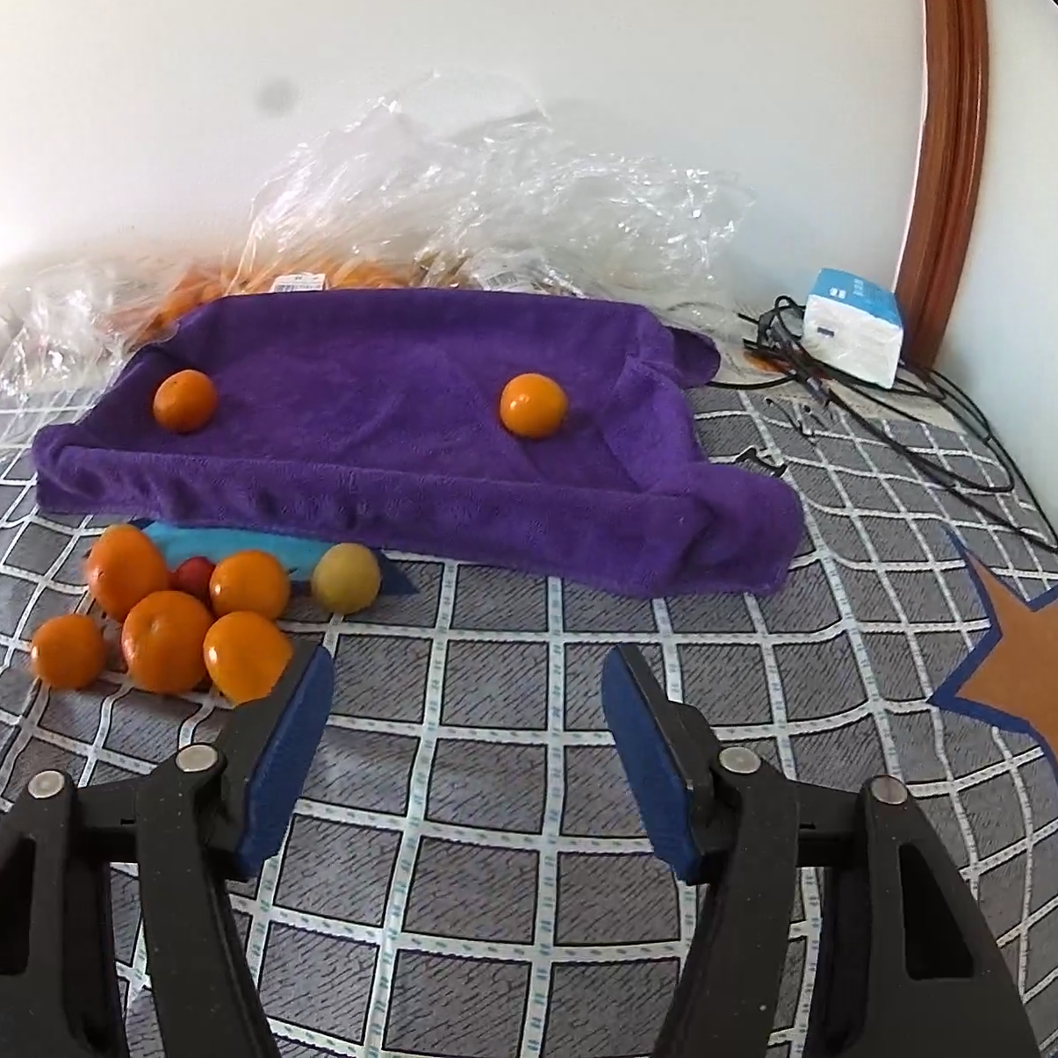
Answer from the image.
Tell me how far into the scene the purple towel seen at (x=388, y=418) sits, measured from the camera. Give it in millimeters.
296 mm

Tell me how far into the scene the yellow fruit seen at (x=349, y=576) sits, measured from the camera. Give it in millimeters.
200 mm

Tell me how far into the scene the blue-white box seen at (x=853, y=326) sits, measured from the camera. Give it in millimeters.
331 mm

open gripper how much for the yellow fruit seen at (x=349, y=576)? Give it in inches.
1.1 in

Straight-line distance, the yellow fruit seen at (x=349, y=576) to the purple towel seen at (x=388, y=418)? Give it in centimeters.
12.3 cm

